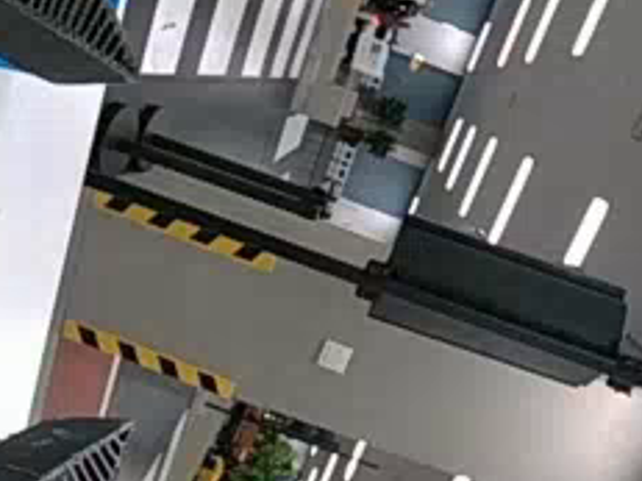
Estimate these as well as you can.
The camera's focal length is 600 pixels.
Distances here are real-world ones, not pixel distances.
The straight-line distance between the spot at (515, 376) and the spot at (84, 268) is 1.79 meters.
The spot at (515, 376) lies at roughly 2.38 meters from the camera.
The spot at (276, 207) appears at a camera distance of 2.44 meters.
The spot at (368, 148) and the spot at (276, 207) sit about 9.02 meters from each other.
In this image, the depth of the spot at (257, 54) is roughly 4.08 meters.
